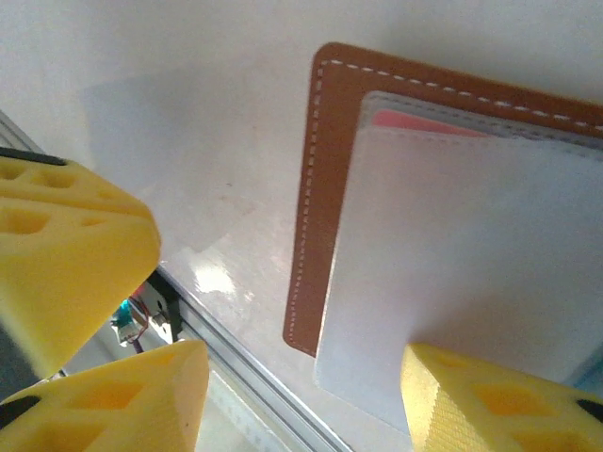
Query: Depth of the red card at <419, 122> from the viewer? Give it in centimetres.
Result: 6.8 centimeters
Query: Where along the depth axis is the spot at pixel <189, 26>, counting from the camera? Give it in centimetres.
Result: 12.8 centimeters
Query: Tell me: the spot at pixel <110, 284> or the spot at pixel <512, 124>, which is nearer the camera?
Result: the spot at pixel <512, 124>
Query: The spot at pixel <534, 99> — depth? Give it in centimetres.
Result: 6.3 centimeters
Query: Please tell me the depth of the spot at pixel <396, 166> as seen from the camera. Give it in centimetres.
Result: 7.4 centimeters
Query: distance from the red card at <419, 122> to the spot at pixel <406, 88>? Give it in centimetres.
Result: 0.8 centimeters
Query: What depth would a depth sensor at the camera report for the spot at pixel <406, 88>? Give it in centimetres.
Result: 7.1 centimeters
